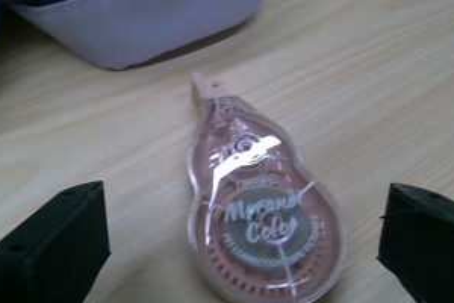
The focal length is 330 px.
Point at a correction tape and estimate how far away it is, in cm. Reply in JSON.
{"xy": [260, 220], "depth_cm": 11.0}
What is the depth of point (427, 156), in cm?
13.9
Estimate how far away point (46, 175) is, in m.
0.125
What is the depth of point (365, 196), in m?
0.128
